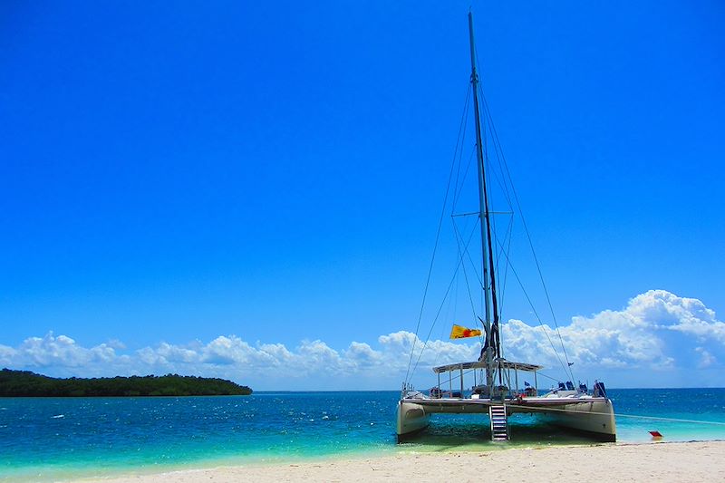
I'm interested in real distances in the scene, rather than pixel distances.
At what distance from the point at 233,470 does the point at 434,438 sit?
36.8 ft

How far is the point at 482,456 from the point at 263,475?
22.0 ft

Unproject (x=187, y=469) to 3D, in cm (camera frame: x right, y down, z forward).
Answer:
(-584, 760, 1861)

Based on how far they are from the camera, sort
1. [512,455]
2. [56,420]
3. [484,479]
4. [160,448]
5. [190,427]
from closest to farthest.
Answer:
[484,479] → [512,455] → [160,448] → [190,427] → [56,420]

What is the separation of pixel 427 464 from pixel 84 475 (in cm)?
1166

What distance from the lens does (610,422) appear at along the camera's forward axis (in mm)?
21000

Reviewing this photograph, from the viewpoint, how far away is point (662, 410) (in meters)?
64.8

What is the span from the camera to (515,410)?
22594 millimetres

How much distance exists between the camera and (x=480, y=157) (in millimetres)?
27266

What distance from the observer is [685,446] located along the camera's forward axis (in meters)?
18.7

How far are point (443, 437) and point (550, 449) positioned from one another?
7.78m

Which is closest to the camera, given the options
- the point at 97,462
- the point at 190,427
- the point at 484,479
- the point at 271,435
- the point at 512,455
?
the point at 484,479

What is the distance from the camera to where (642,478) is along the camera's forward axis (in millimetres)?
12477

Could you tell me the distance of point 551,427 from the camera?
2911 cm

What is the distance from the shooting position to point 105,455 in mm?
24234

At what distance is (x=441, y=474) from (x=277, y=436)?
1972 cm

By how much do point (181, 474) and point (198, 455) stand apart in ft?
23.5

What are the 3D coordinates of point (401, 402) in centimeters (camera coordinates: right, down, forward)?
(163, 666, 2308)

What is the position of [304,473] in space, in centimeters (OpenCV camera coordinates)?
(-159, 639, 1540)

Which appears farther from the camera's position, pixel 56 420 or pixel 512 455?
pixel 56 420

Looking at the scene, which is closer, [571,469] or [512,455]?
[571,469]

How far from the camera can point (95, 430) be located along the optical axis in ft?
124
